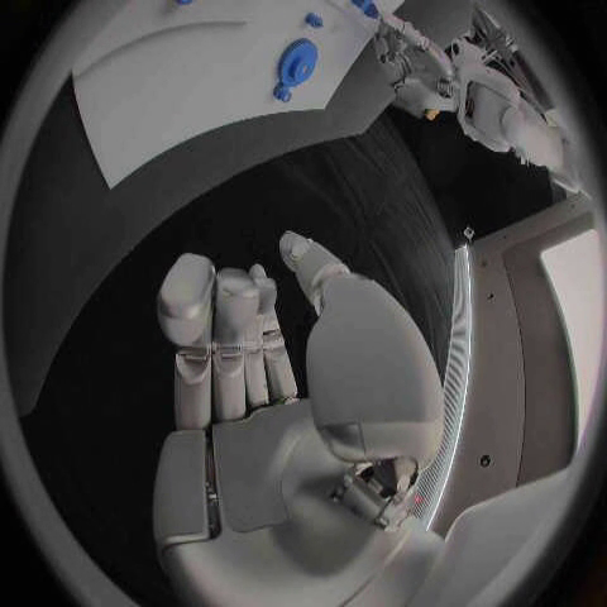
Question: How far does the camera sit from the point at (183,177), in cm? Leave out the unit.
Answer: 18.4

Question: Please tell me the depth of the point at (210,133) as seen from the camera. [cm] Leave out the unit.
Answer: 15.8

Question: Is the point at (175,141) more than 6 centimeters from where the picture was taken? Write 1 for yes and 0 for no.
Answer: 1

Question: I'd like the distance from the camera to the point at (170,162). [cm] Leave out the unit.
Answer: 14.3

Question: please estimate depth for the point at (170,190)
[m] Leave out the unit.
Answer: 0.178

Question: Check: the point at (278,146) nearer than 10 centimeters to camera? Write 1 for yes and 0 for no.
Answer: 0

